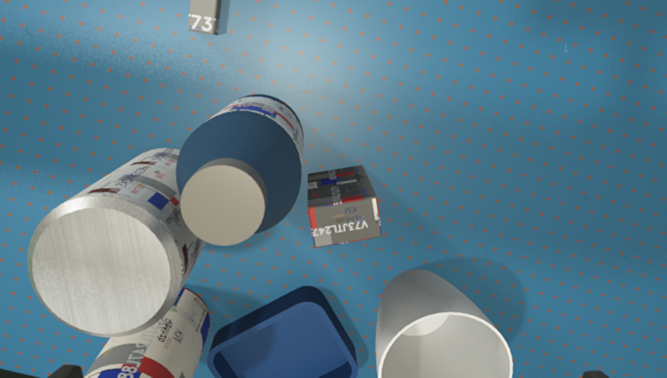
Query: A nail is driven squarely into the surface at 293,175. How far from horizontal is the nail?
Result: 25 degrees.
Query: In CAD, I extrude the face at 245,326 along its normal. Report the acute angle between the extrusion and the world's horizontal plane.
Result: 1 degree.
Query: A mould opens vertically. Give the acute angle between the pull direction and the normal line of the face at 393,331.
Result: 89 degrees.
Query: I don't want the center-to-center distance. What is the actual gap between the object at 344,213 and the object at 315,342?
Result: 56 millimetres.
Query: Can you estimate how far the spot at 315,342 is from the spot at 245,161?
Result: 204 millimetres.
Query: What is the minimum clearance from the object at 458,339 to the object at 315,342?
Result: 22 millimetres.
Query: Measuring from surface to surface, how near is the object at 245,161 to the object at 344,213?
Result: 10 millimetres.
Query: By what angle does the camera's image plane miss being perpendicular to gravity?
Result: 15 degrees.
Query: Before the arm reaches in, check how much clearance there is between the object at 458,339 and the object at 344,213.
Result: 47 millimetres.
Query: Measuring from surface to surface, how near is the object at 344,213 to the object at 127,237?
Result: 56 millimetres.
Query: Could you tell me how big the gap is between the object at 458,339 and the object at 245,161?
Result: 90 millimetres.
